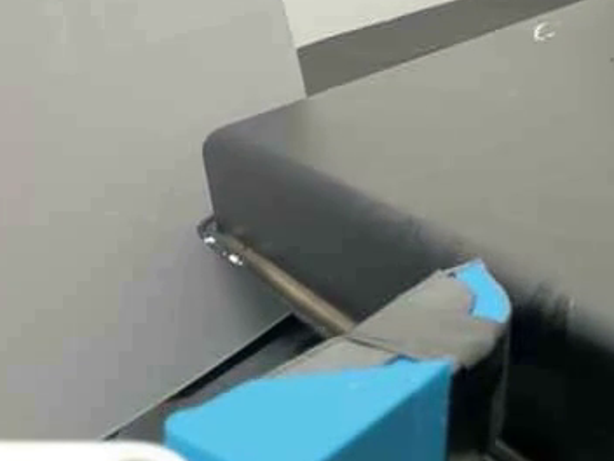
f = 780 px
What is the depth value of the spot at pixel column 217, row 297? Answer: about 37.9 cm
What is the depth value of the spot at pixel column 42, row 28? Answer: about 30.9 cm
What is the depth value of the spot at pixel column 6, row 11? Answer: about 30.0 cm
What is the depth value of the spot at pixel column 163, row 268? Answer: about 35.9 cm
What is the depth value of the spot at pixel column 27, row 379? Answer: about 33.1 cm
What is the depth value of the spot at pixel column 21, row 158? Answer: about 31.4 cm
